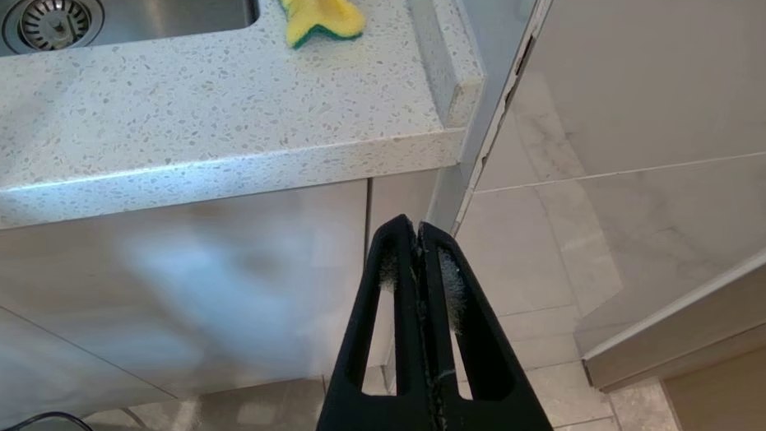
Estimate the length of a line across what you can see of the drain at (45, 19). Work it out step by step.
Physical size: about 11.3 cm
Endpoints: (4, 24), (102, 13)
Size in pixels = sqrt((102 - 4)^2 + (24 - 13)^2) = 99 px
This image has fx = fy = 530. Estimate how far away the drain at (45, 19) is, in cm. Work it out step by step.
Distance from the camera = focal length * physical size / size in pixels = 530 * 11.3 / 99 = 60.5 cm
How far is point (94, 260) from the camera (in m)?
0.445
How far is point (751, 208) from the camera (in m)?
0.522
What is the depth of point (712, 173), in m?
0.430
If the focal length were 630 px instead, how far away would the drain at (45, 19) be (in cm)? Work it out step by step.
Distance from the camera = focal length * physical size / size in pixels = 630 * 11.3 / 99 = 71.9 cm
